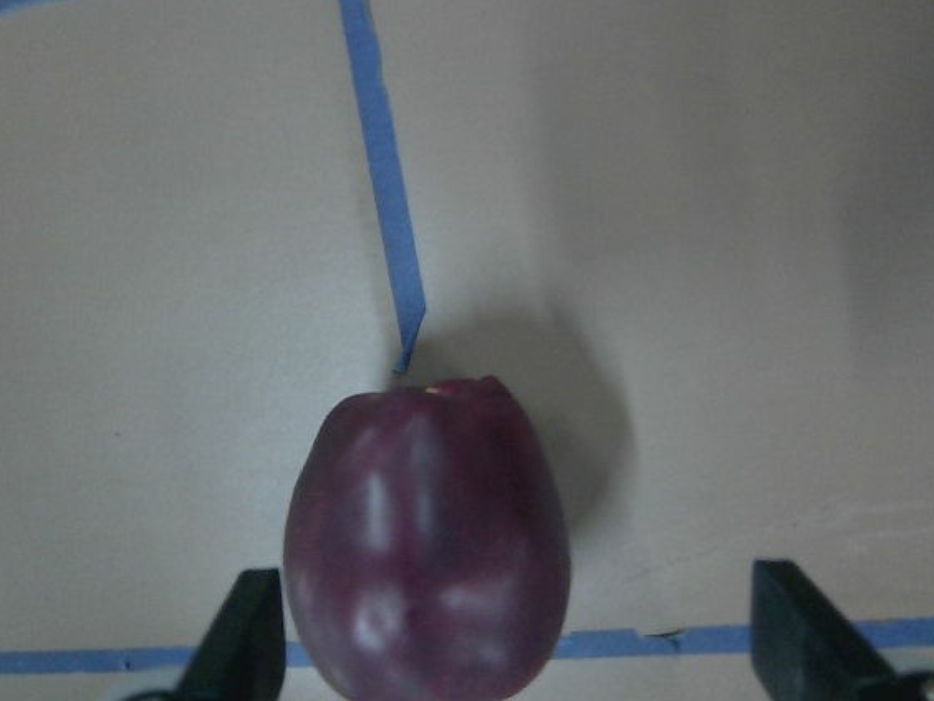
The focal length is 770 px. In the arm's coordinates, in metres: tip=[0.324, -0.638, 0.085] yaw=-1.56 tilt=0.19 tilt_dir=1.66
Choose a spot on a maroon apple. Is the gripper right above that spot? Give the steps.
Maroon apple: pixel (428, 547)
Going straight down, the gripper lands at: (532, 509)
Gap right in the picture: about -0.025 m
Gap up in the picture: about -0.006 m
Picture right, in the arm's axes = (cos(yaw), sin(yaw)) = (cos(-1.56), sin(-1.56)) = (0.011, -1.000)
Picture up, in the arm's axes = (-sin(yaw), cos(yaw)) = (1.000, 0.011)
Move = gap right * picture right + gap up * picture up = -0.025 * (0.011, -1.000) + (-0.006) * (1.000, 0.011) = (-0.006, 0.025) m
Target = tip + move = (0.324, -0.638) + (-0.006, 0.025) = (0.318, -0.613) m
Distance to move = sqrt((-0.006)^2 + 0.025^2) = 0.026 m
Lined up (within 0.02 m)? 0.026 >= 0.02, so no
